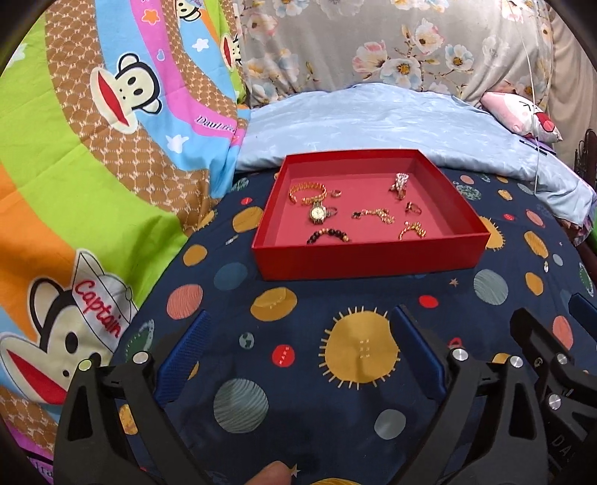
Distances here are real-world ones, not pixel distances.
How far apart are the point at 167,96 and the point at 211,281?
496 millimetres

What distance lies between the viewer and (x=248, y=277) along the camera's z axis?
248 millimetres

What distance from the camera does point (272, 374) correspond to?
165mm

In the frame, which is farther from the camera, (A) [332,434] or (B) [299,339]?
(B) [299,339]

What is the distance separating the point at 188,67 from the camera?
504 millimetres

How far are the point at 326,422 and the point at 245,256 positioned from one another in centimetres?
20.3

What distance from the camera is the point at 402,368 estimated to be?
15.0cm

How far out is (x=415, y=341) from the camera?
3.24 inches

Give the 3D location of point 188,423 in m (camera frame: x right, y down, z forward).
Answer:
(-0.091, 0.151, 0.130)

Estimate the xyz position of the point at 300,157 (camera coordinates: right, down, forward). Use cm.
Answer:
(0.2, -14.8, 38.5)

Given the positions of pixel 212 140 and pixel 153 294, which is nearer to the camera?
pixel 153 294

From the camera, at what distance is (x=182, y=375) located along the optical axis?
0.242 feet

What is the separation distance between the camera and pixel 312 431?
125mm

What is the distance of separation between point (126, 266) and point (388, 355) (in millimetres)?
299

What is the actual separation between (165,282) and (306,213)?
0.707 feet

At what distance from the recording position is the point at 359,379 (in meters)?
0.151

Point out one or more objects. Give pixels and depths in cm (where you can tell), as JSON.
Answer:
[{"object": "dark bead bracelet", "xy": [328, 236]}, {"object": "gold chain", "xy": [373, 215]}, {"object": "watch", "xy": [318, 213], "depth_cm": 30.0}, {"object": "monkey-print sheet", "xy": [93, 149]}, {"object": "red tray", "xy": [369, 257], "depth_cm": 20.2}, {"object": "light blue folded blanket", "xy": [373, 119], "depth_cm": 57.5}]

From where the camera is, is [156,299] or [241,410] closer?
[241,410]
